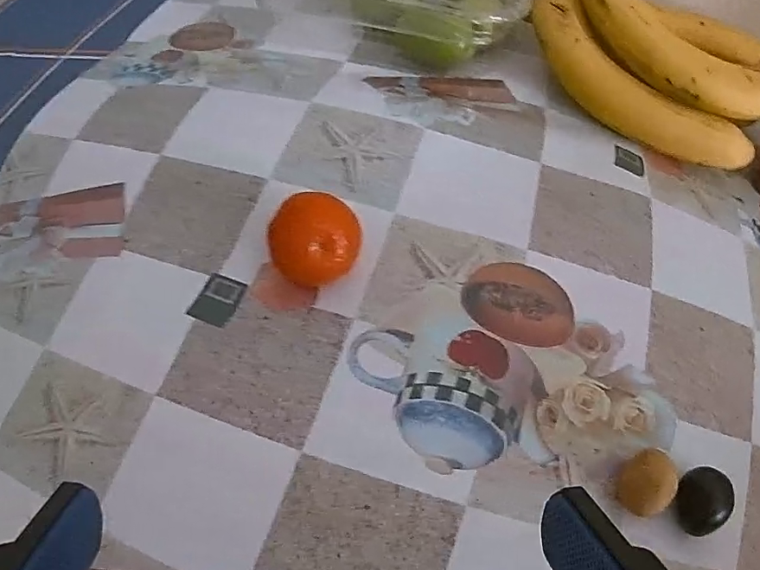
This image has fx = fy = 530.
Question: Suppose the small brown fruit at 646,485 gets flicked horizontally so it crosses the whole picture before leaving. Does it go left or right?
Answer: left

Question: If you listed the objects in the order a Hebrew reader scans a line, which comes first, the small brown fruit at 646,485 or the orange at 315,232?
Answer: the small brown fruit

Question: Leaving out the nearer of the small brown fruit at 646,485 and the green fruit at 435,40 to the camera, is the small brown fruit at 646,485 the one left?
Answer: no

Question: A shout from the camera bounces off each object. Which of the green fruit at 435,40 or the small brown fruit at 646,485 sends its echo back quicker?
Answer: the small brown fruit

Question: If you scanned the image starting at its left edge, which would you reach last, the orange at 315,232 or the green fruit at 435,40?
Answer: the green fruit

